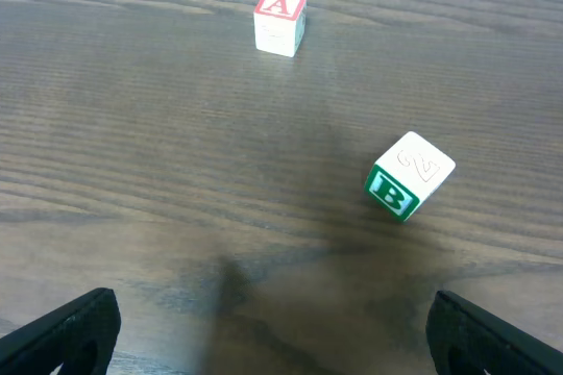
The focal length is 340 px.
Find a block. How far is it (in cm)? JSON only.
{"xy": [410, 171], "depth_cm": 17.1}
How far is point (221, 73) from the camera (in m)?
0.243
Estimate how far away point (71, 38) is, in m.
0.262
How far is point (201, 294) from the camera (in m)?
0.174
